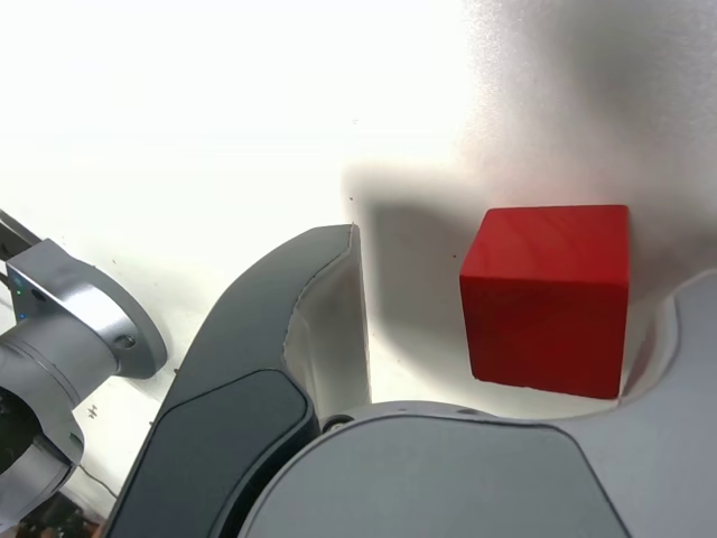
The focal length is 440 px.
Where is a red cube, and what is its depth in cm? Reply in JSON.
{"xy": [546, 269], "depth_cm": 11.2}
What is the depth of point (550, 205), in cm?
13.6
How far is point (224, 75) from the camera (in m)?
0.160
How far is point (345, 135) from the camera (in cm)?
15.3
